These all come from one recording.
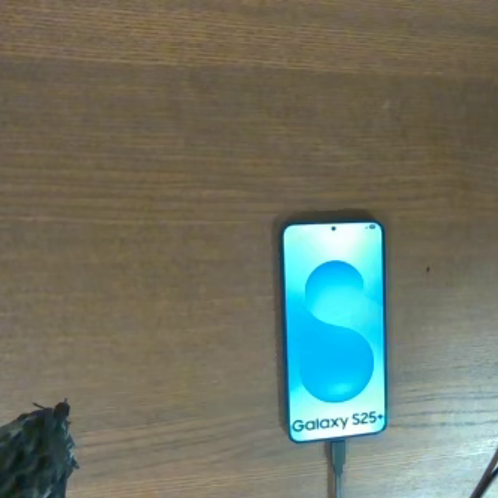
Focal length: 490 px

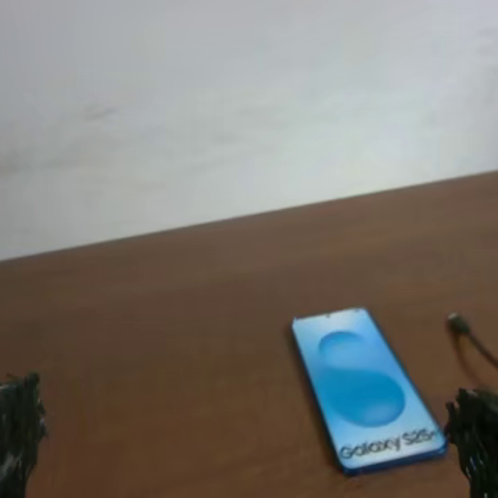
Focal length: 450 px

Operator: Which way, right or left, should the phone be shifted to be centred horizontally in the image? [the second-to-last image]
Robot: left
